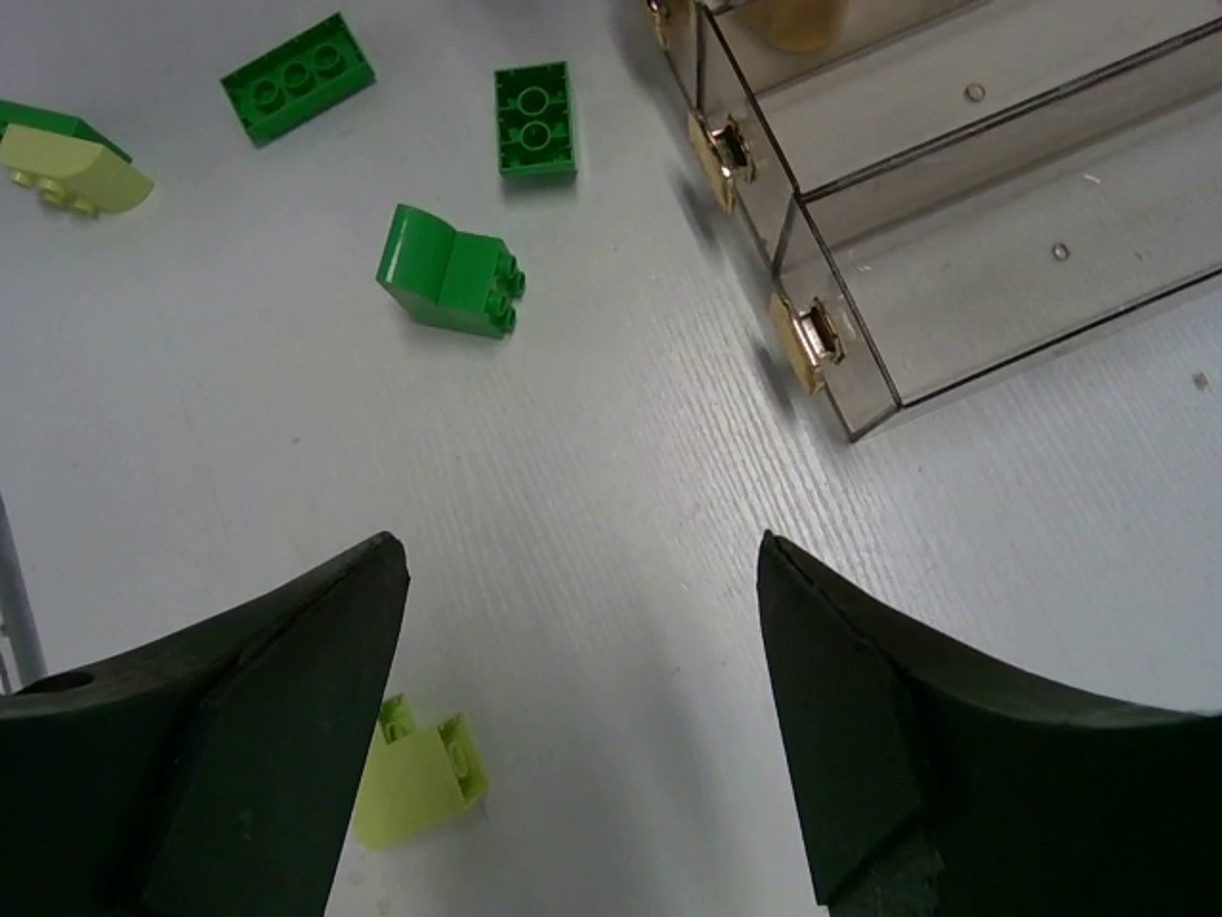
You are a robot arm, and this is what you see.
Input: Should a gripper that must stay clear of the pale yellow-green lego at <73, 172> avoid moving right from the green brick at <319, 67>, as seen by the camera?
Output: No.
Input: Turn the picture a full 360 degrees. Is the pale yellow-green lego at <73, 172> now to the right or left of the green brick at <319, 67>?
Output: Left.
